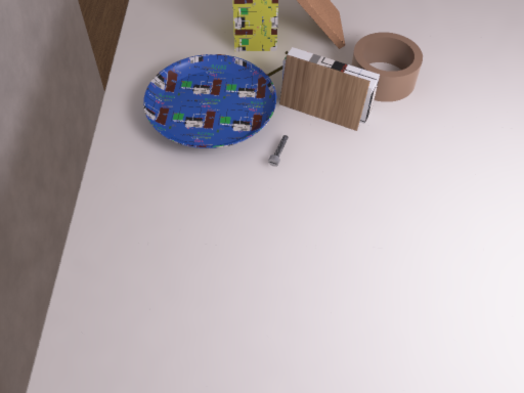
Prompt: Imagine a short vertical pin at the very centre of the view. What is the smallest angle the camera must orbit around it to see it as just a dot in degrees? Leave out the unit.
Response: 36

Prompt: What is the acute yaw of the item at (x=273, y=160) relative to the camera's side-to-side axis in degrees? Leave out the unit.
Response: 69

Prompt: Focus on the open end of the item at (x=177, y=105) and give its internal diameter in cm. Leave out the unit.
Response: 18.5

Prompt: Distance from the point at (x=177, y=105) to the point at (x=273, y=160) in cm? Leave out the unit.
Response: 17.5

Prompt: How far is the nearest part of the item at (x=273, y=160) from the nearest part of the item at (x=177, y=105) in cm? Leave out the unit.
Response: 2.8

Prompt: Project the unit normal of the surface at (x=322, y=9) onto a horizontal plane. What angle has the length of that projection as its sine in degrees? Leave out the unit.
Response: 51

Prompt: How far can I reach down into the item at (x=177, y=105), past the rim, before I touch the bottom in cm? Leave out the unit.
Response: 1.7

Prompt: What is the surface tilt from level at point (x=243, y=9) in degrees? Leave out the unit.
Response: 90

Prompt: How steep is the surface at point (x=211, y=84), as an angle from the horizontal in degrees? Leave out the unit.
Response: 0

